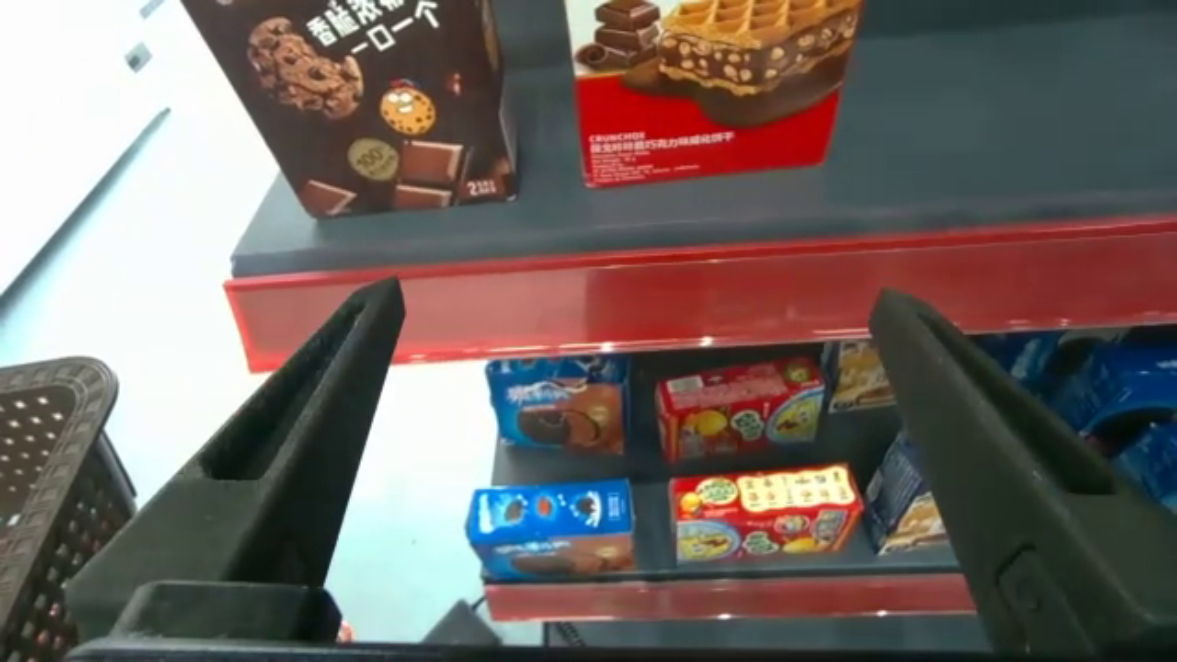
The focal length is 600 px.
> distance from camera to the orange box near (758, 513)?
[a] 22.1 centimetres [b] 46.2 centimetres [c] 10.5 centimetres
b
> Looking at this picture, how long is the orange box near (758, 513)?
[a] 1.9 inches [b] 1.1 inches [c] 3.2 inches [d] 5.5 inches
d
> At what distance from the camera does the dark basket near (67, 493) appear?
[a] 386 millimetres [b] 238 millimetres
b
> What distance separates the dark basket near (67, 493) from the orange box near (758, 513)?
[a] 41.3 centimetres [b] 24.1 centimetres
a
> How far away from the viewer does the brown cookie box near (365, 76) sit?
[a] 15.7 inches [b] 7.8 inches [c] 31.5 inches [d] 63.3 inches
b
